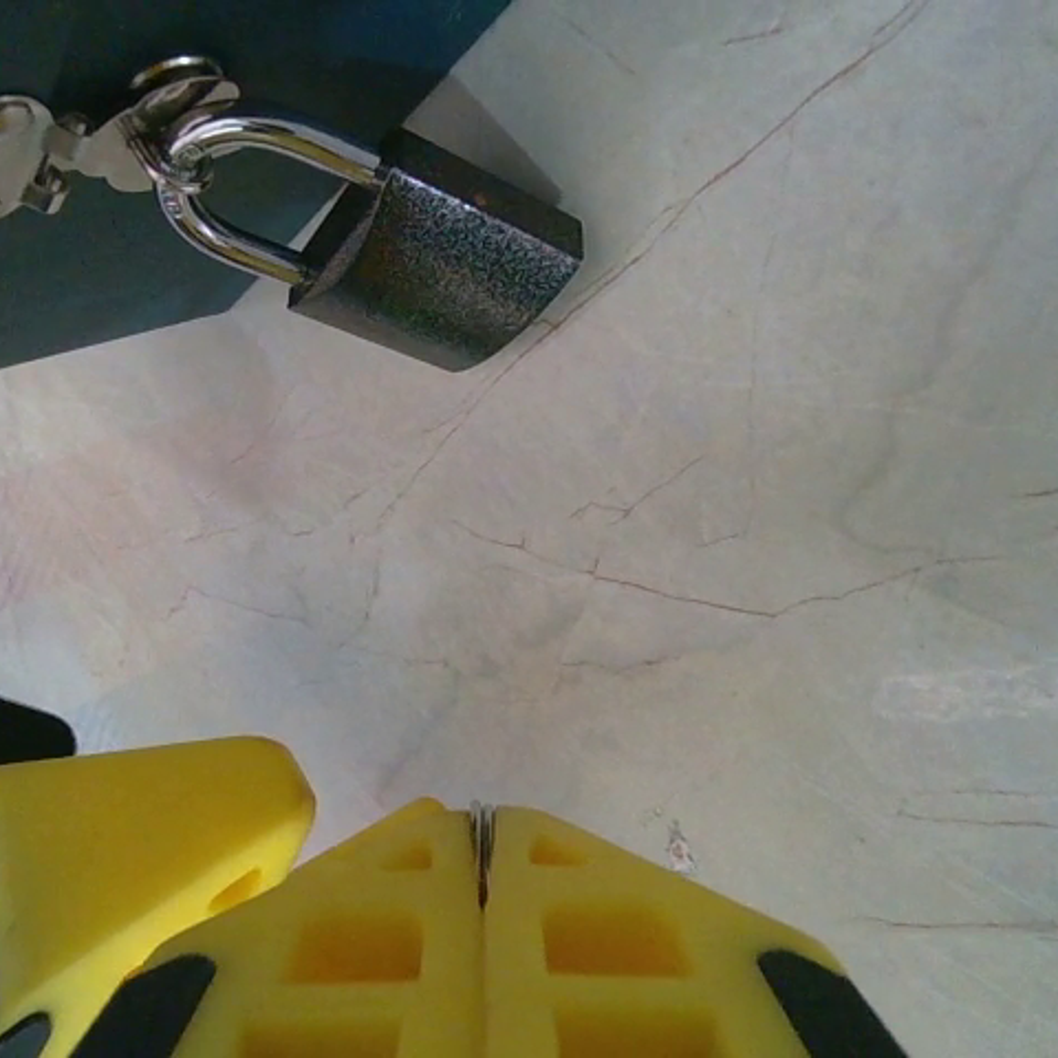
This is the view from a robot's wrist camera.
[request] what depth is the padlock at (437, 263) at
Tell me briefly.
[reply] Roughly 11 centimetres.
